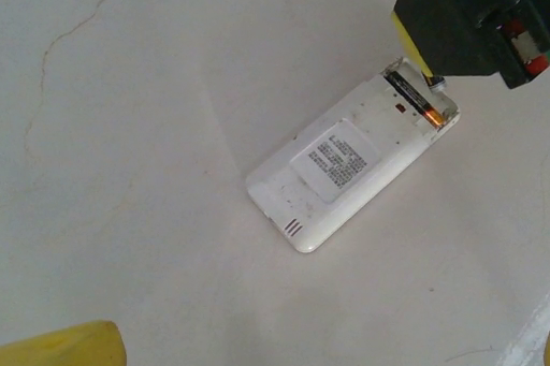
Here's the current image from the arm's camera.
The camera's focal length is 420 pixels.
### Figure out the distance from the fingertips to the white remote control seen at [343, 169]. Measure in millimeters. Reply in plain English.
It's 138 mm.

